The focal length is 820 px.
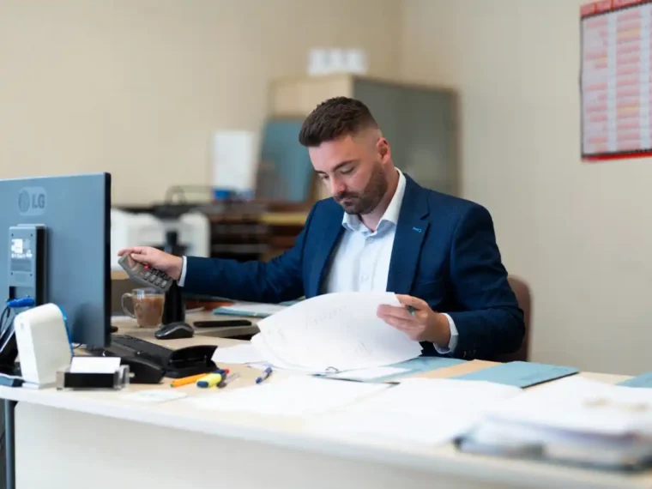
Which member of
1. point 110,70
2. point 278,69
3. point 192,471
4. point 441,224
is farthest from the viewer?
point 278,69

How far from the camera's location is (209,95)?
13.2 ft

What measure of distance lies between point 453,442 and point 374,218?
1204mm

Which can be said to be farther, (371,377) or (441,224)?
(441,224)

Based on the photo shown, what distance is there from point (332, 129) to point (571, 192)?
7.79 ft

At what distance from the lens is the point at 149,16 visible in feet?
12.4

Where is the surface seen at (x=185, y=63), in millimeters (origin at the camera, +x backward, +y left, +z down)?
(-3920, 674, -871)

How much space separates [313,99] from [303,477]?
3.03 metres

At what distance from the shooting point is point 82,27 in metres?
3.55

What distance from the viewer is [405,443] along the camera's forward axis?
3.41 feet

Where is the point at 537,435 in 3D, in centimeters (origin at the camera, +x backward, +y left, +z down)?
(-95, -25, 22)

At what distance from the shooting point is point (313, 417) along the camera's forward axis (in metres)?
1.21

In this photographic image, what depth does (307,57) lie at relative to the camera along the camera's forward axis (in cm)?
443

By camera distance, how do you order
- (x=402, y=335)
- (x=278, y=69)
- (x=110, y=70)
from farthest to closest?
(x=278, y=69) → (x=110, y=70) → (x=402, y=335)

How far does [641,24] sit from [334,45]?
163 centimetres

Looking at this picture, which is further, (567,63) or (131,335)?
(567,63)

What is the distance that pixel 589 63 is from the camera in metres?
3.96

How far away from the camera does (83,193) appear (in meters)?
1.53

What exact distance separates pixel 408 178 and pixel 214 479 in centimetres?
109

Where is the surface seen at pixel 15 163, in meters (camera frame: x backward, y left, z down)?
(-3.33, 1.27, -0.33)

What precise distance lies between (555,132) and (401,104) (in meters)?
0.79

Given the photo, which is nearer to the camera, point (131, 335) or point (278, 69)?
point (131, 335)

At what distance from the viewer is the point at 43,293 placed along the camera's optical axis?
1.61m
